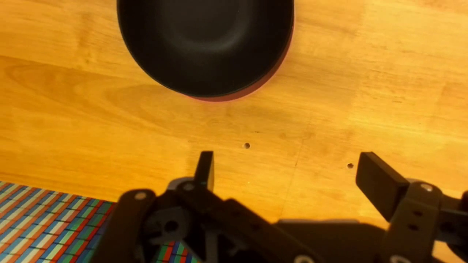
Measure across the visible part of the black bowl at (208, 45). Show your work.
Physical span ~ 17.2 cm
Edges: (129, 50), (286, 50)
Apparent span = 286 - 129 = 157 px
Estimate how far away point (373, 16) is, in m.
0.327
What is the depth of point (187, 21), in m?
0.339
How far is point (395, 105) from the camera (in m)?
0.366
